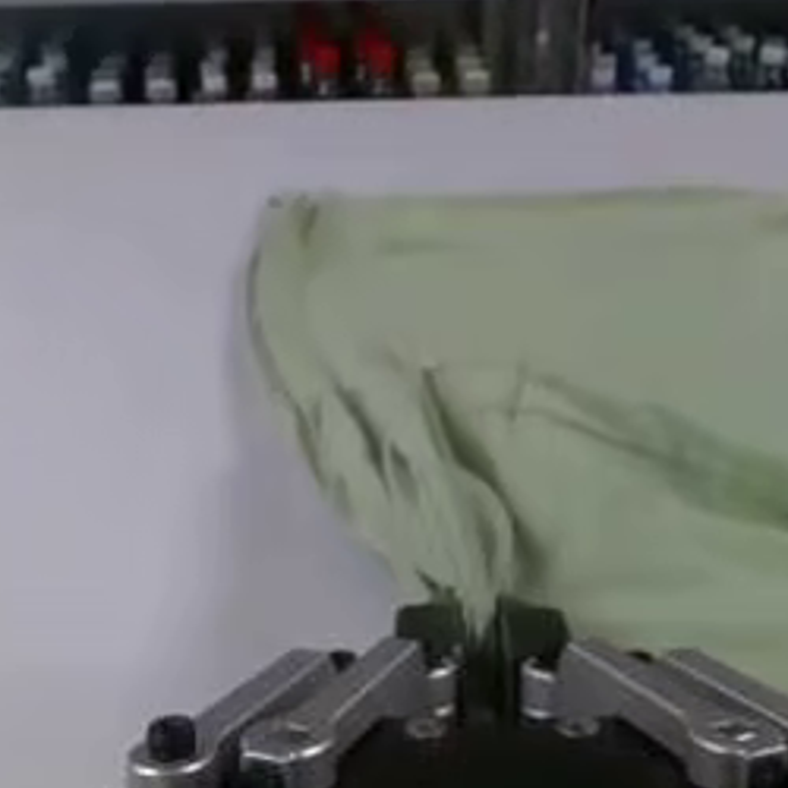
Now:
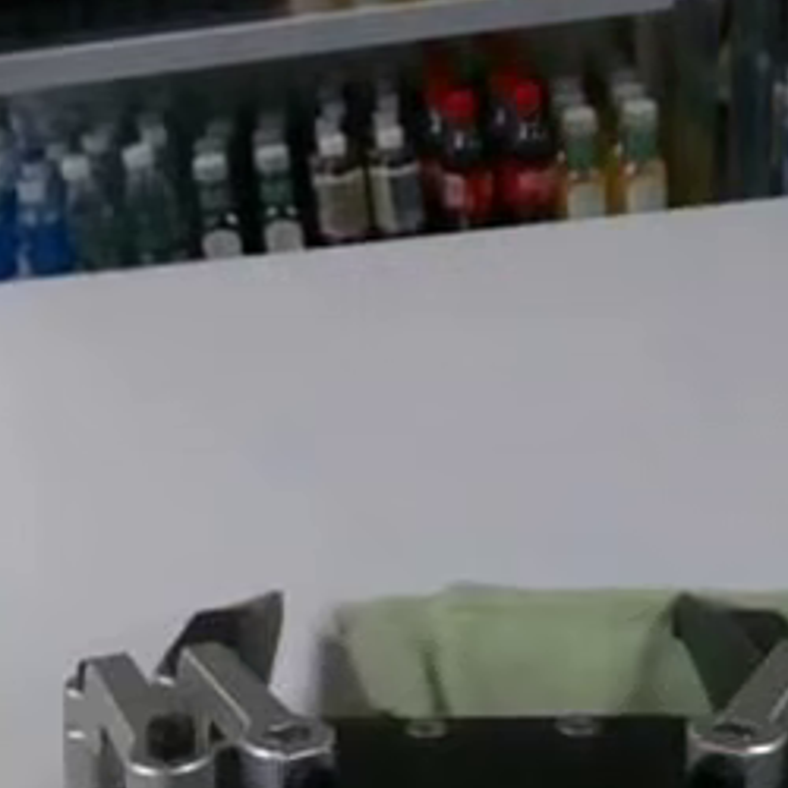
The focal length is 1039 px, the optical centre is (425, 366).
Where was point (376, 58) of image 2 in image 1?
[257, 17]
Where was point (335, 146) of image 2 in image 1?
[217, 84]
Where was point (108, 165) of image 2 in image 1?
[13, 82]
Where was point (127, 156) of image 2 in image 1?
[31, 75]
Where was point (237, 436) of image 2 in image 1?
[164, 184]
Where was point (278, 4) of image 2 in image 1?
out of view
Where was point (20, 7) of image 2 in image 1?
out of view
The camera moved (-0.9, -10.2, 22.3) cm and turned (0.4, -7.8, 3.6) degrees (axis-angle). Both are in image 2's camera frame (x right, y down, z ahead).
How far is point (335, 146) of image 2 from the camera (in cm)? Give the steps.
Match in image 1: (217, 84)
Lens distortion: small
Corrected for the turn = (217, 84) rotated by (-0.4, 7.8, -3.6) degrees = (345, 106)
Shift in y = 106 - 146 = -40 px
Pixels from centre = 106 - 366 = -260 px
Depth = (focal length * move down - pixels from centre * move ahead) / shift = (1039 * (-10.2) - (-260) * 22.3) / (-40) = (-10597.8 - (-5798)) / (-40) = -4799.8 / (-40) = 120.0 cm
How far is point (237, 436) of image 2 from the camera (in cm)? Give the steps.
Match in image 1: (164, 184)
Lens distortion: small
Corrected for the turn = (164, 184) rotated by (-0.4, 7.8, -3.6) degrees = (300, 208)
Shift in y = 208 - 436 = -228 px
Pixels from centre = 208 - 366 = -158 px
Depth = (focal length * move down - pixels from centre * move ahead) / shift = (1039 * (-10.2) - (-158) * 22.3) / (-228) = (-10597.8 - (-3523.4)) / (-228) = -7074.4 / (-228) = 31.0 cm
